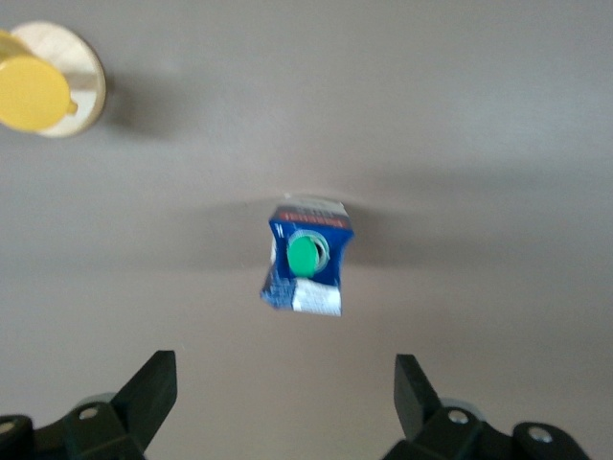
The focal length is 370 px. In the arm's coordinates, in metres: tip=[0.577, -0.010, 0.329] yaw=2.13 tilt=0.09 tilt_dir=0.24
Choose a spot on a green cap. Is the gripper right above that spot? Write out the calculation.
Green cap: at (303, 254)
Spot straight below the gripper: (301, 281)
Offset right in the image ~ 0.001 m
Offset up in the image ~ 0.023 m
Image right, in the arm's axes = (cos(yaw), sin(yaw)) = (cos(2.13), sin(2.13)) = (-0.531, 0.848)
Image up, in the arm's axes = (-sin(yaw), cos(yaw)) = (-0.848, -0.531)
Move = offset right * image right + offset up * image up = 0.001 * (-0.531, 0.848) + 0.023 * (-0.848, -0.531) = (-0.020, -0.011) m
Goal = tip + move = (0.577, -0.010) + (-0.020, -0.011) = (0.557, -0.021) m
Distance to move = sqrt((-0.020)**2 + (-0.011)**2) = 0.023 m
Lined up (within 0.02 m)? 0.023 >= 0.02, so no
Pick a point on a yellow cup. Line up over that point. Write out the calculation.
Yellow cup: at (34, 90)
Spot straight below the gripper: (301, 281)
Offset right in the image ~ -0.237 m
Offset up in the image ~ 0.162 m
Image right, in the arm's axes = (cos(yaw), sin(yaw)) = (cos(2.13), sin(2.13)) = (-0.531, 0.848)
Image up, in the arm's axes = (-sin(yaw), cos(yaw)) = (-0.848, -0.531)
Move = offset right * image right + offset up * image up = -0.237 * (-0.531, 0.848) + 0.162 * (-0.848, -0.531) = (-0.012, -0.287) m
Goal = tip + move = (0.577, -0.010) + (-0.012, -0.287) = (0.565, -0.297) m
Distance to move = sqrt((-0.012)**2 + (-0.287)**2) = 0.287 m
Already lined up (within 0.02 m)? 0.287 >= 0.02, so no
